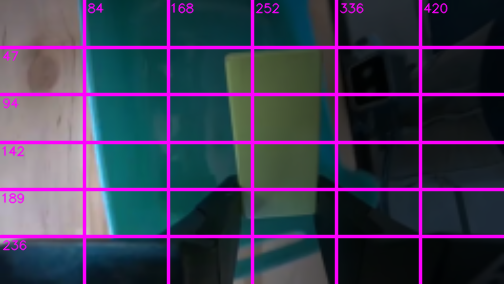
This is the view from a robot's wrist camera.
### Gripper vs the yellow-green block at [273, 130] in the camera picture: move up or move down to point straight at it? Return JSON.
{"value": "up"}

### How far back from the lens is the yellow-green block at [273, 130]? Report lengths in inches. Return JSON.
{"value_in": 3.4}

